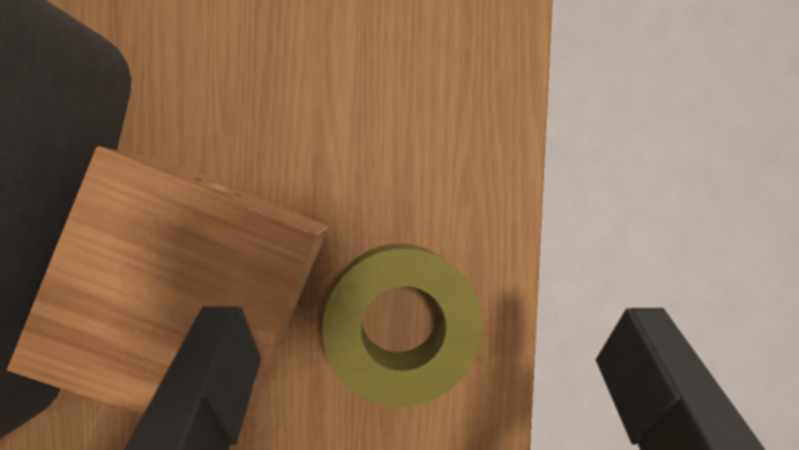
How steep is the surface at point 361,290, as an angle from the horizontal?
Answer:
around 0°
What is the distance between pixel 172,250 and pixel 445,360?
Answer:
around 10 cm
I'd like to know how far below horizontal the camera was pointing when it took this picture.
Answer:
around 84°
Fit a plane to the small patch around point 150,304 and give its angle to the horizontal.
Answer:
around 0°
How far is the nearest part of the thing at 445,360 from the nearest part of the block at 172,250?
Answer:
around 1 cm
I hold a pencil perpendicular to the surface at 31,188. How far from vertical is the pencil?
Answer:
around 90°
